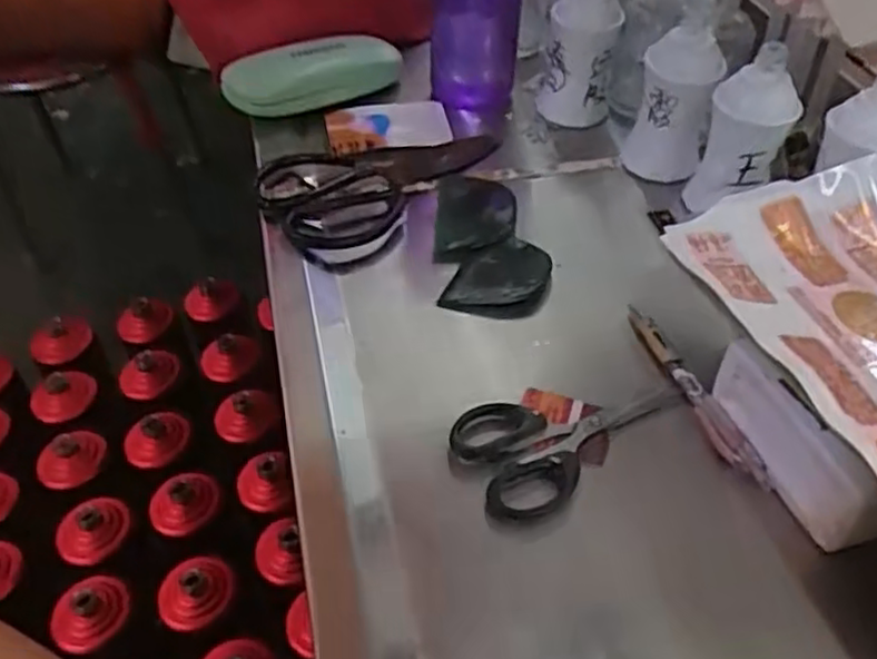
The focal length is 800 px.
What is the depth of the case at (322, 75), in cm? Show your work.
Edges: (223, 97), (400, 53)
Real size ≈ 14.9 cm
Size in the image = √((400 − 223)² + (97 − 53)²) = 182 px
Depth = focal length × real size ÷ size in the image = 800 × 14.9 ÷ 182 = 65.5 cm
